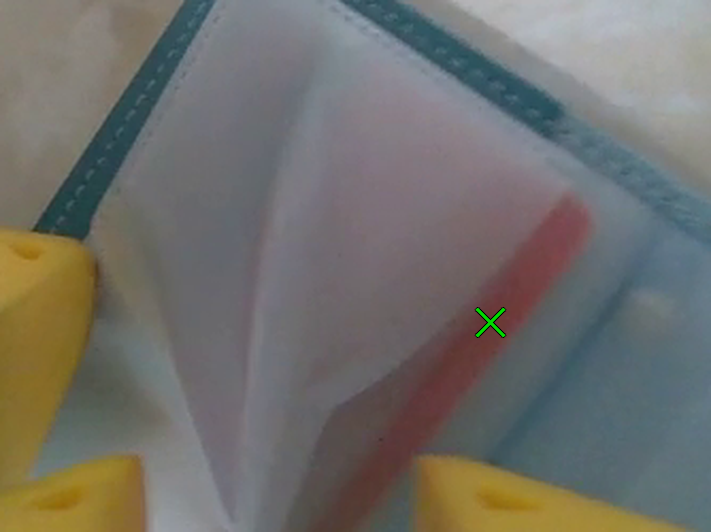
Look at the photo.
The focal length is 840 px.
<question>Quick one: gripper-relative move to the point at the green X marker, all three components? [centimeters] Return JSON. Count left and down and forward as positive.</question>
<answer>{"left_cm": -2.5, "down_cm": -1.3, "forward_cm": 1.5}</answer>
